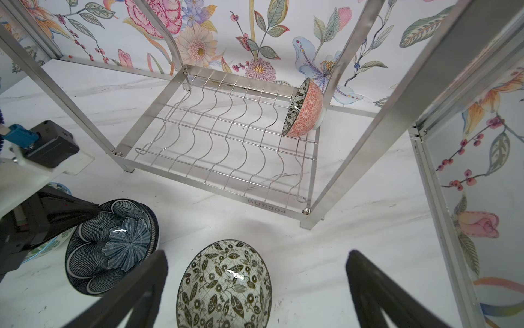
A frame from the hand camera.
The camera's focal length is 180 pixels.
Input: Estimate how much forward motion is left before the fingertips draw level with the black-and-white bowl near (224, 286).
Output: 9.7 centimeters
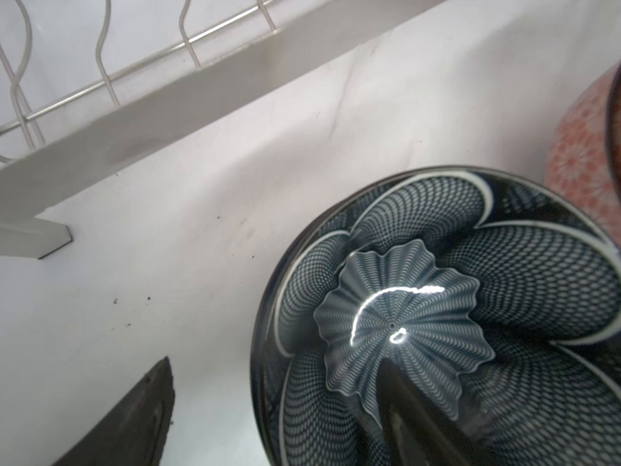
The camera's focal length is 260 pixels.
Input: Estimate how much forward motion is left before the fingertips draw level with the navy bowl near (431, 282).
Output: 3.2 centimeters
